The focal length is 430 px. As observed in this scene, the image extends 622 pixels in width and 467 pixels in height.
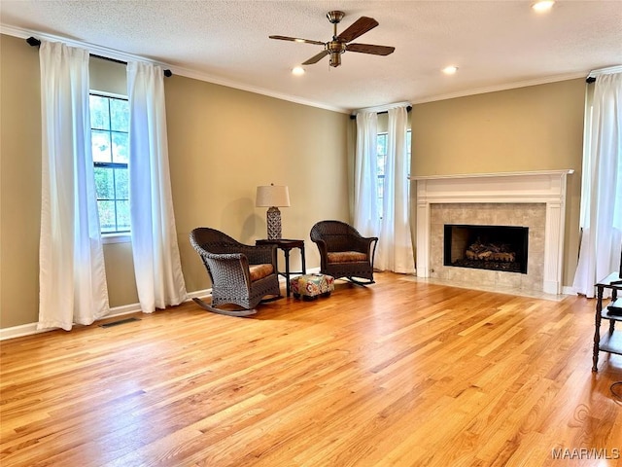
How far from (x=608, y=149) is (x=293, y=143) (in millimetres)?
3968

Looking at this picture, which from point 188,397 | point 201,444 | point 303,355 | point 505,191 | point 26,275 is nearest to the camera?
point 201,444

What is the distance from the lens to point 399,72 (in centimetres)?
506

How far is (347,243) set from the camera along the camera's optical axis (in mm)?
6250

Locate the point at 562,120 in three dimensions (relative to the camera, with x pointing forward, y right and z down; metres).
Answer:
(5.29, 3.11, -1.40)

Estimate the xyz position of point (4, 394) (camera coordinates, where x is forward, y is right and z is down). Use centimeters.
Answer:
(265, -190, 100)

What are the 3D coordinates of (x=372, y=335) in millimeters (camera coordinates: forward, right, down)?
(3748, 541, 890)

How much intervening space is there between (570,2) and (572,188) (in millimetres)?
2719

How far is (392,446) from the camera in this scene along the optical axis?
2059mm

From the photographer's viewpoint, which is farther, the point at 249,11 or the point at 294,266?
the point at 294,266

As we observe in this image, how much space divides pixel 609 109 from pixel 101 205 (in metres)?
5.74

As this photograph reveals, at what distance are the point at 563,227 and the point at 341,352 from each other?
3655 millimetres

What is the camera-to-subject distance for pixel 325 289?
17.0 feet

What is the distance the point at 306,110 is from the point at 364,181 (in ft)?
4.91

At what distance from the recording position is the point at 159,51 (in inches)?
171

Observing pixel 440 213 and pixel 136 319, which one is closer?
pixel 136 319

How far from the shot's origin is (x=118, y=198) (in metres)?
4.59

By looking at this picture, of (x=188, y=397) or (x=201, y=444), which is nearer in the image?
(x=201, y=444)

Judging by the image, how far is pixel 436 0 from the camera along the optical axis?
3.19 meters

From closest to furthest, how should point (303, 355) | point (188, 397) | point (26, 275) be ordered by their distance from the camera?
1. point (188, 397)
2. point (303, 355)
3. point (26, 275)

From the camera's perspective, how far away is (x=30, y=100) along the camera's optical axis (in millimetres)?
3854

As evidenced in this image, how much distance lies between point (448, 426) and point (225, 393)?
1311mm

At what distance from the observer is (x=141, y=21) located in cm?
359
